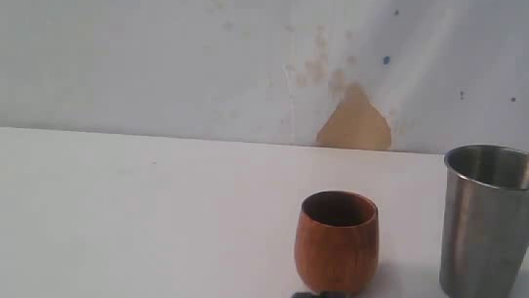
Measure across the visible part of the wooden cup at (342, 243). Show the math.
True size ~ 6.9 cm
Endpoints: (295, 239), (378, 246)
Size in the image = sqrt((378 - 295)**2 + (246 - 239)**2) = 83 px
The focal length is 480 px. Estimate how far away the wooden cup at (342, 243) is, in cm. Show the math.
Distance = focal length * true size / size in the image = 480 * 6.9 / 83 = 39.9 cm
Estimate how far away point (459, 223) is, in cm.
37.4
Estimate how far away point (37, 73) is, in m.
0.697
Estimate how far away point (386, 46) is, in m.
0.645
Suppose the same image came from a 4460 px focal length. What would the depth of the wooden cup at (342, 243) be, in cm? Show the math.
Distance = focal length * true size / size in the image = 4460 * 6.9 / 83 = 370.8 cm
